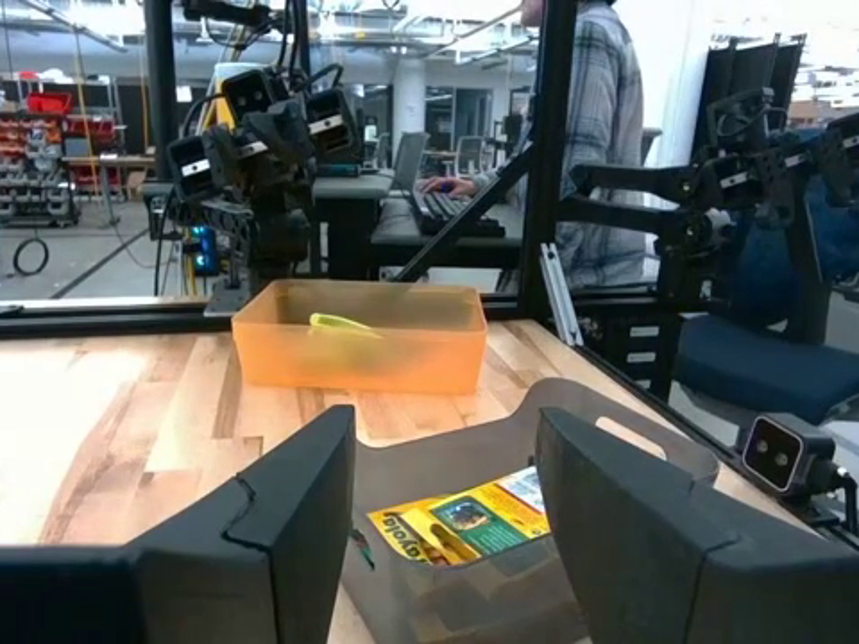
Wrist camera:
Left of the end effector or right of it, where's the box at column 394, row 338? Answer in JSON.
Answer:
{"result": "left"}
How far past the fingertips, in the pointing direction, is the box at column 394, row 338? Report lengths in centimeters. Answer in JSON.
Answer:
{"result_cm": 42.4}
